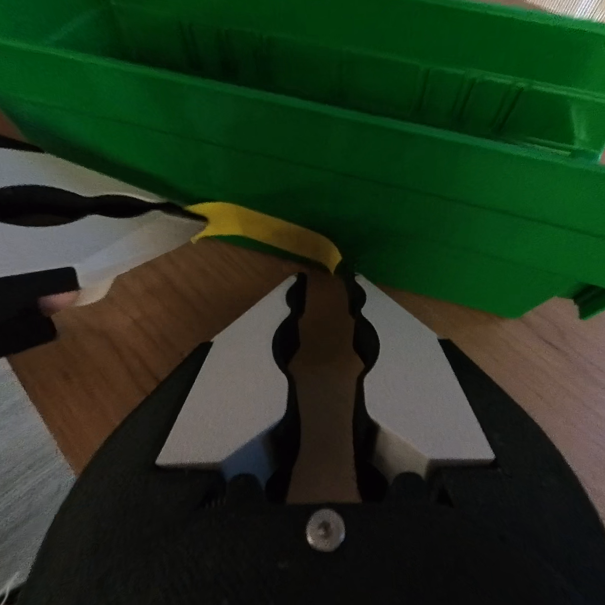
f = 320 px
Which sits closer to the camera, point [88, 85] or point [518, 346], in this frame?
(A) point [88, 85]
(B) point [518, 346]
A
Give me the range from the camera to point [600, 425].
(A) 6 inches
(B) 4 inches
A
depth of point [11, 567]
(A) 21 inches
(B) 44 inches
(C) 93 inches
B
